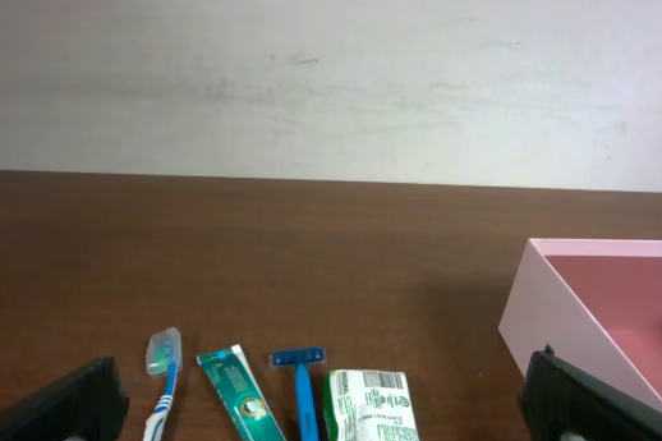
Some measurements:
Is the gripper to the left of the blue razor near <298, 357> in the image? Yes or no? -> no
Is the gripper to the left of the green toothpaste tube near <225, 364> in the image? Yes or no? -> no
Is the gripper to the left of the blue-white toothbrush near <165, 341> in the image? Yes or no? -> no
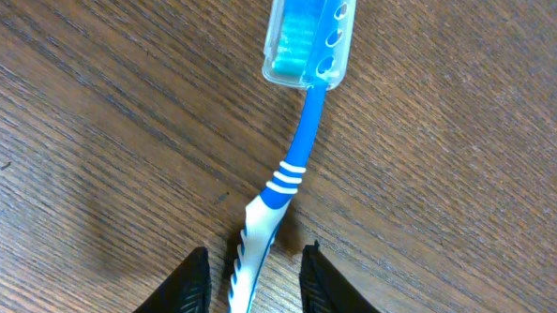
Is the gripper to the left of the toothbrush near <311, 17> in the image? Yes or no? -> yes
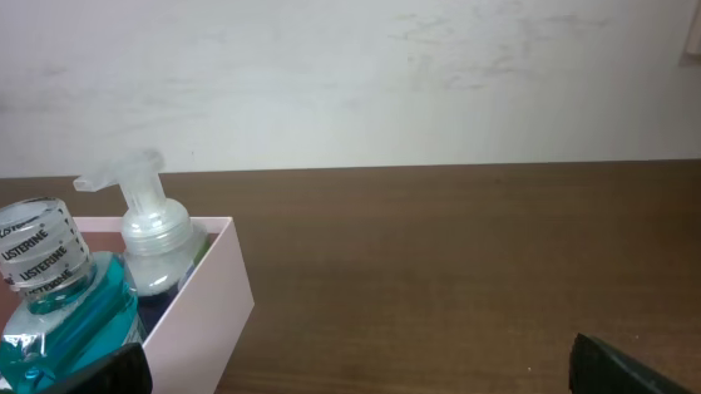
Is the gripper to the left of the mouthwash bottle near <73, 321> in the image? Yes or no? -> no
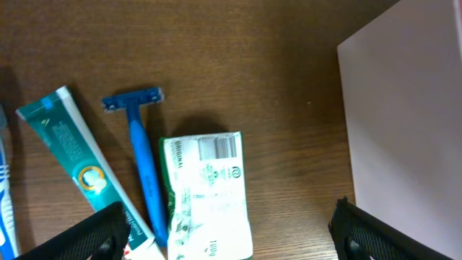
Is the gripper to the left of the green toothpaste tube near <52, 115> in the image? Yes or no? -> no
